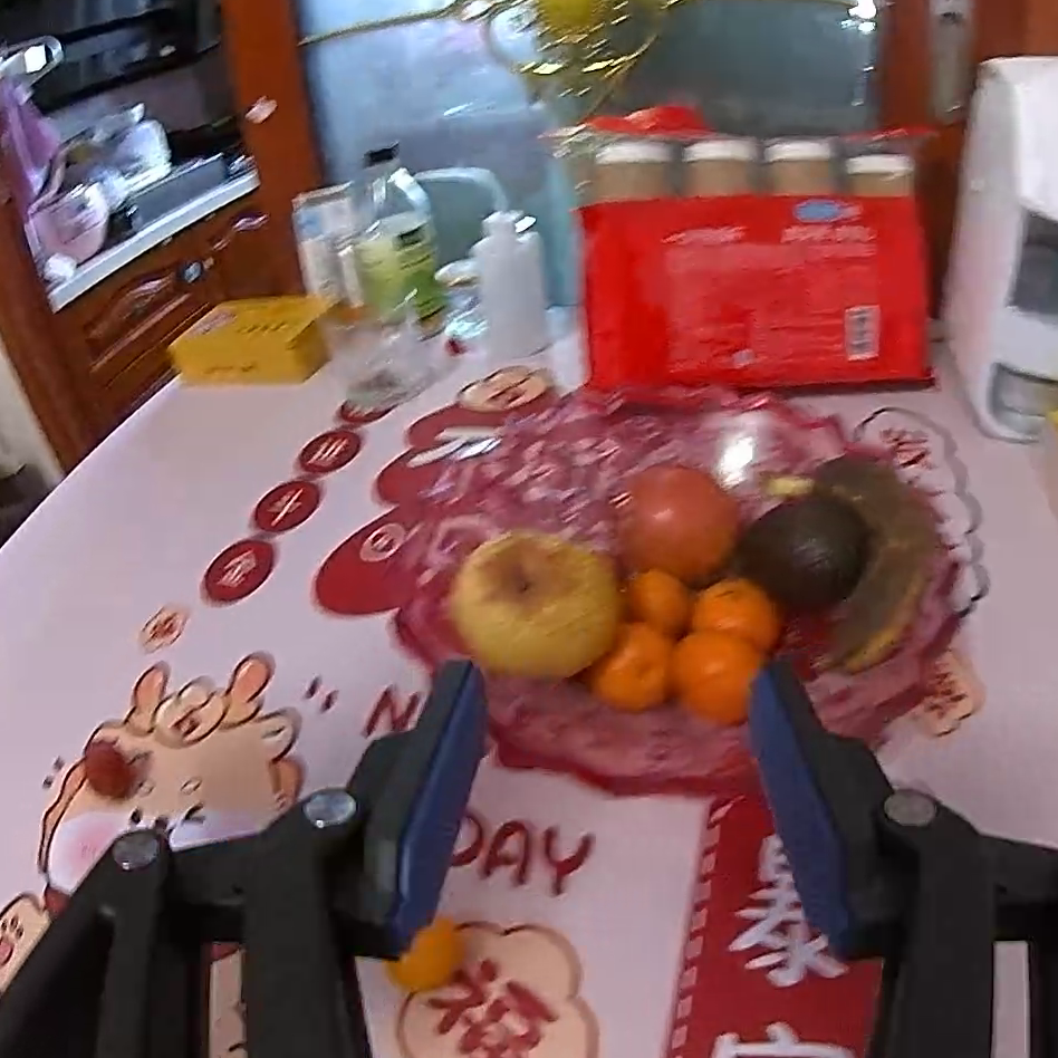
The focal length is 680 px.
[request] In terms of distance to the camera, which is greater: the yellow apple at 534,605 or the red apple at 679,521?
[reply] The red apple.
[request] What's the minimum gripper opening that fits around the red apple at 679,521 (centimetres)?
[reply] 6.5 centimetres.
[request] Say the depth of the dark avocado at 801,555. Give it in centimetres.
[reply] 32.0 centimetres.
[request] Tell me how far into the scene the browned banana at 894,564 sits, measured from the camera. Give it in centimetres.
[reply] 29.1 centimetres.
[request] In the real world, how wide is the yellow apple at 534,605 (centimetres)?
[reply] 7.5 centimetres.
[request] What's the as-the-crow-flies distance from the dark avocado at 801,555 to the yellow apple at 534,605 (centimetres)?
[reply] 13.2 centimetres.
